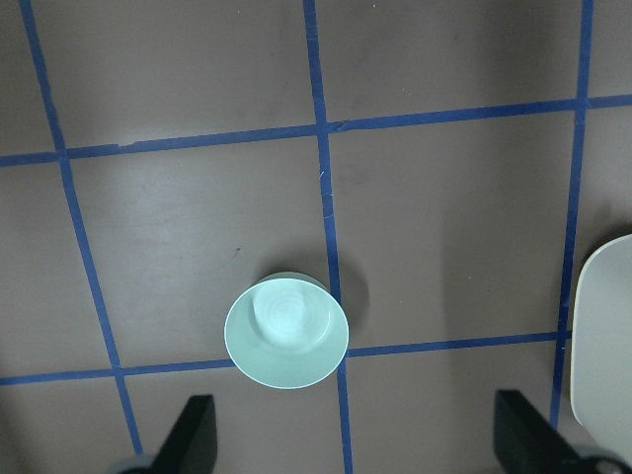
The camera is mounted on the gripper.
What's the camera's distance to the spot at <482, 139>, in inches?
~16.5 in
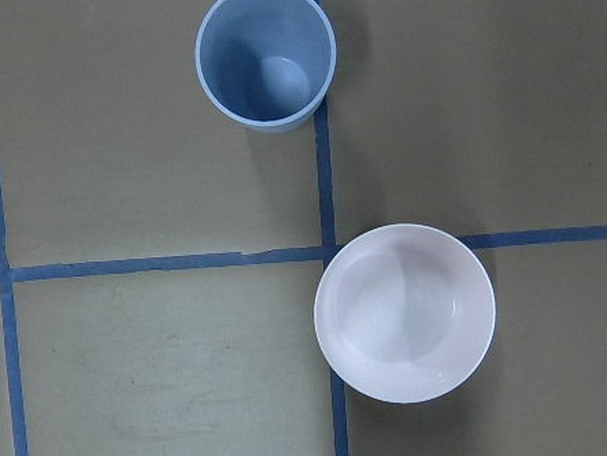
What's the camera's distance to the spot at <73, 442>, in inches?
~18.6 in
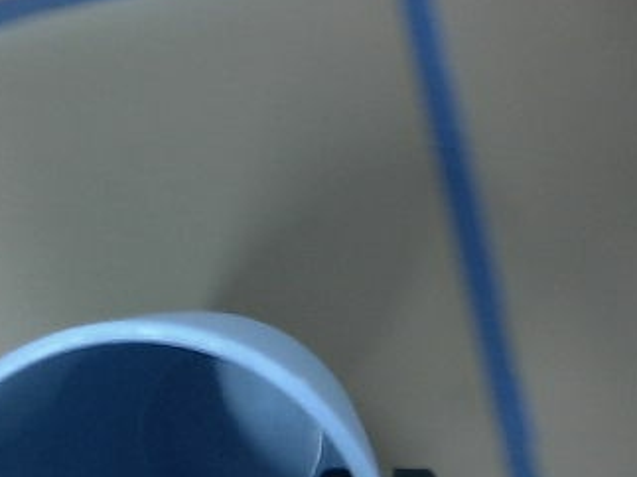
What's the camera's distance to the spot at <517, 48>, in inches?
~9.6 in
